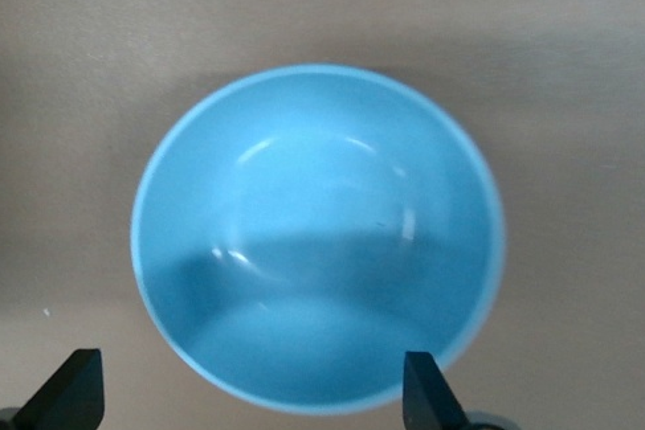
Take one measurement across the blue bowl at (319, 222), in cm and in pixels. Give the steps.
Real size ~ 13.5 cm
Opposite edges: (317, 65), (317, 413)
Apparent size = 413 - 65 = 348 px
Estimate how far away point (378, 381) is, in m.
0.207
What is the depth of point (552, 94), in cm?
22.2
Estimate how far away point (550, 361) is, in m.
0.254
